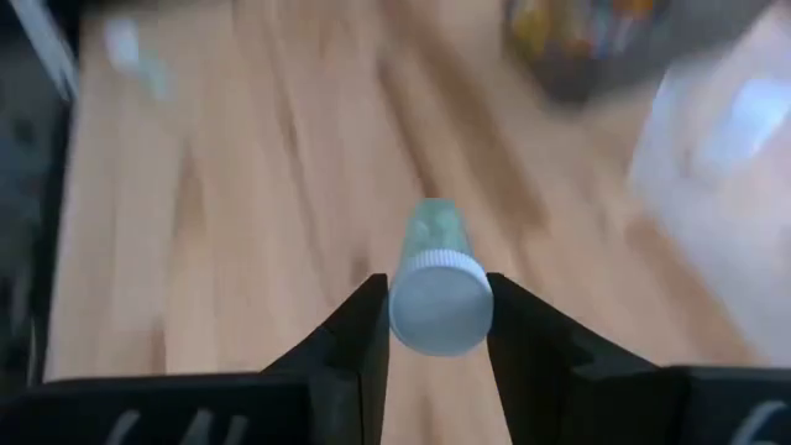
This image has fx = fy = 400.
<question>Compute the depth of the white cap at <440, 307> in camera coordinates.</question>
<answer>The white cap at <440, 307> sits about 0.09 m away.</answer>
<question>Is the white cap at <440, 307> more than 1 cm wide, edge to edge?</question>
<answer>yes</answer>
